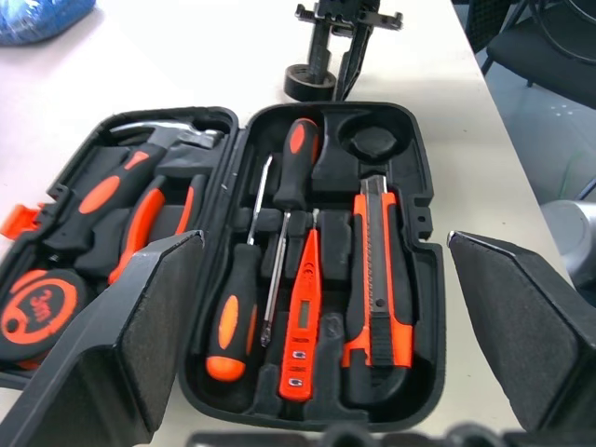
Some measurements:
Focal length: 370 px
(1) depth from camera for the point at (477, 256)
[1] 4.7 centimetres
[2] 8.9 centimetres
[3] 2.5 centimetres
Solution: [2]
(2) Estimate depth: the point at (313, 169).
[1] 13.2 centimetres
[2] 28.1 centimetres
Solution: [2]
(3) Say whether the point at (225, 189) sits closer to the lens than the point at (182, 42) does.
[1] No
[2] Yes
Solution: [2]
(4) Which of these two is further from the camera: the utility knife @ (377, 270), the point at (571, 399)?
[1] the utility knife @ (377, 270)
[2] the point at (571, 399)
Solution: [1]
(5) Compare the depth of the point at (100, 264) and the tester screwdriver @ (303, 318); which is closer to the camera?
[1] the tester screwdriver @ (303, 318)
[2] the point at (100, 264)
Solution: [1]
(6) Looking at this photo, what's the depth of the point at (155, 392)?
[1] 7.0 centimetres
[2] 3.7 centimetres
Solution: [1]
